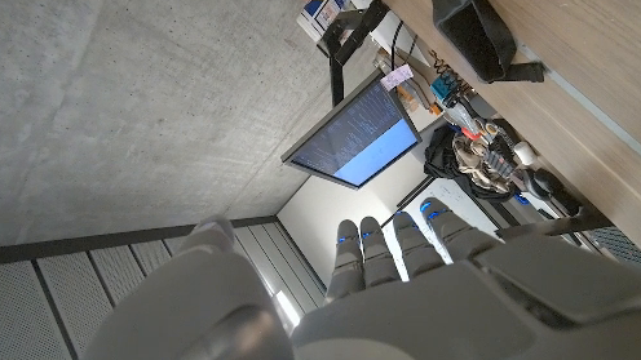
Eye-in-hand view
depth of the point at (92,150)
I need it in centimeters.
117.4
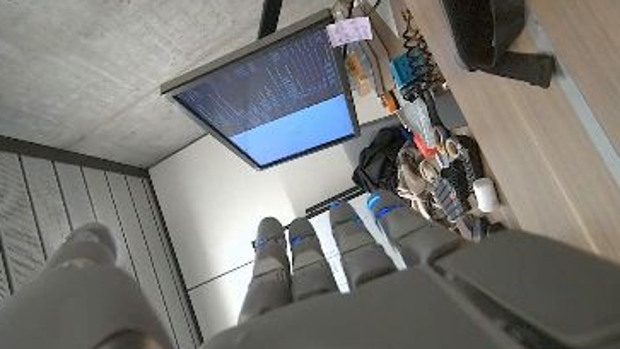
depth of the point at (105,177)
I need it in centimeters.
215.4
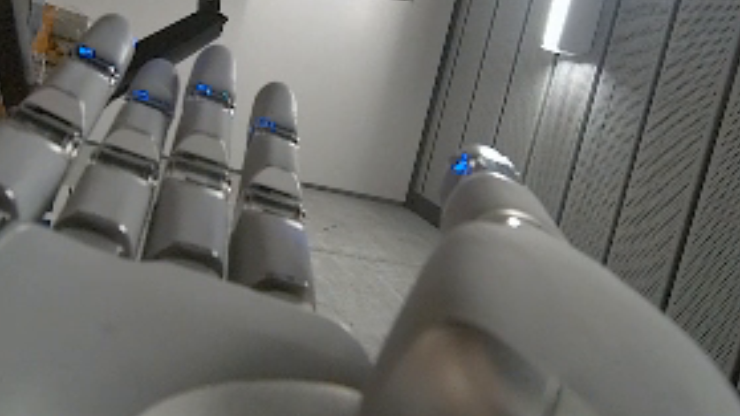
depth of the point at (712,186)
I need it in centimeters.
152.8
